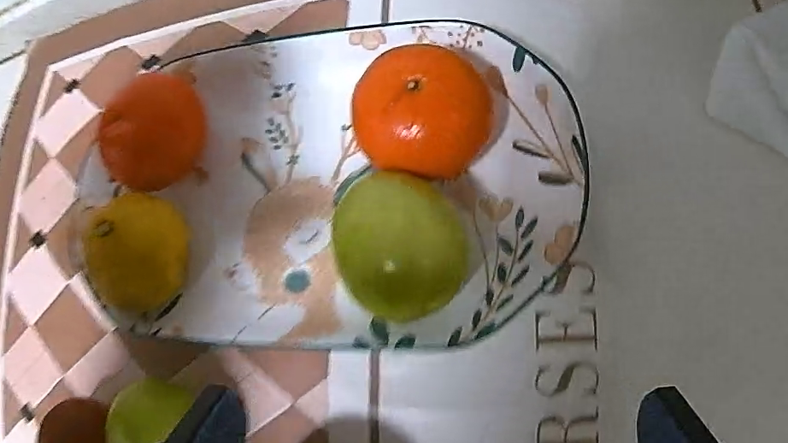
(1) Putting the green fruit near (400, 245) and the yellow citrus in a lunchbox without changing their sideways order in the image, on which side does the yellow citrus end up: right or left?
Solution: Left
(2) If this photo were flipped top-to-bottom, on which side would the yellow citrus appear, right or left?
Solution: Left
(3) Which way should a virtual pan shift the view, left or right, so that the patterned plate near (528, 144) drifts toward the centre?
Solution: Right
